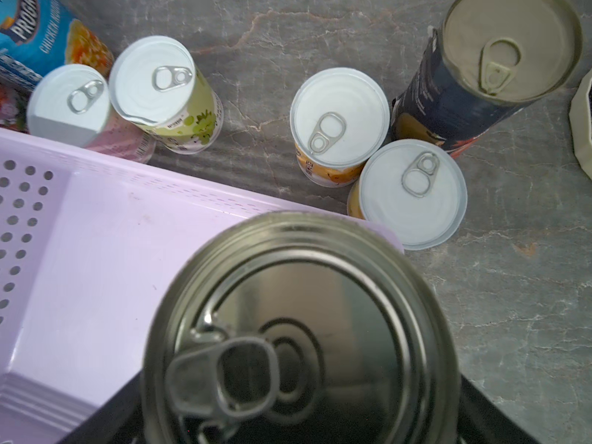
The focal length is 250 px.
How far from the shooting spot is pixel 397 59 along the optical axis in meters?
0.251

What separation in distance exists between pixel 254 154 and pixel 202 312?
202 mm

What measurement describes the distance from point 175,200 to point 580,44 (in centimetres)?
30.7

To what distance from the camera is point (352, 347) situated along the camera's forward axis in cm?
7.1

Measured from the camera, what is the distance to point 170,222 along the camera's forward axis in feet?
0.808

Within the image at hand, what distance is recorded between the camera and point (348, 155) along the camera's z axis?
183 millimetres

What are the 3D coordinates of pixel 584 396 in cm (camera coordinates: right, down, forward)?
(23.7, 13.4, 21.0)

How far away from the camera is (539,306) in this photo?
0.219 metres

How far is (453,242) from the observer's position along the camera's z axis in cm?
22.9

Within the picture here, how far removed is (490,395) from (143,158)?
0.377 m

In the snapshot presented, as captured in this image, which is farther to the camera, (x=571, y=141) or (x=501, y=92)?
(x=571, y=141)

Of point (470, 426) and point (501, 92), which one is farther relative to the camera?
point (501, 92)

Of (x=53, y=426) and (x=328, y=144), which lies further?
(x=53, y=426)

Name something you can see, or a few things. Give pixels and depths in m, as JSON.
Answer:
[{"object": "dark can", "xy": [510, 50], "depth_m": 0.137}, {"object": "pink can", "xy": [68, 104], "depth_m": 0.204}, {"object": "green can", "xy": [164, 84], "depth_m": 0.200}, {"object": "yellow can", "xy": [340, 119], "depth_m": 0.185}]

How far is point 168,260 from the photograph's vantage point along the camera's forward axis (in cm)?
24.3

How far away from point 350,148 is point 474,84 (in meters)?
0.078

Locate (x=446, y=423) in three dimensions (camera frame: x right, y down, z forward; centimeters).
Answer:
(3.9, 4.9, 6.6)

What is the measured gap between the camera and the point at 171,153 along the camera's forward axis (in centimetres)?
25.7
